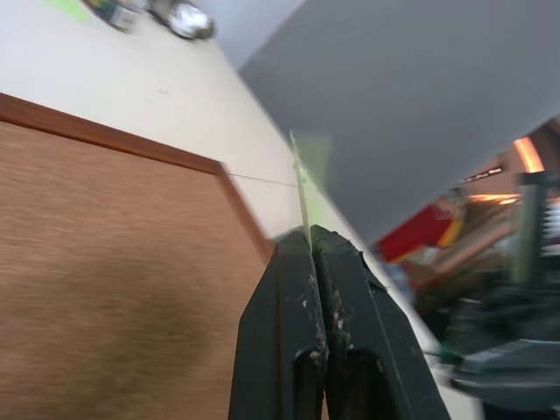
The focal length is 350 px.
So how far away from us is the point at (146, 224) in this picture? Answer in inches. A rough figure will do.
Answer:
7
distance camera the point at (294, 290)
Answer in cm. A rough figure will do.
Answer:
7
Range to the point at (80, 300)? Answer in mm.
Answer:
128
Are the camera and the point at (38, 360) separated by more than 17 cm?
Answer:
no
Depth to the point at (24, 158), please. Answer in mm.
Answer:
151
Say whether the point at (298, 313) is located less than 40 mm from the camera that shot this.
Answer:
no
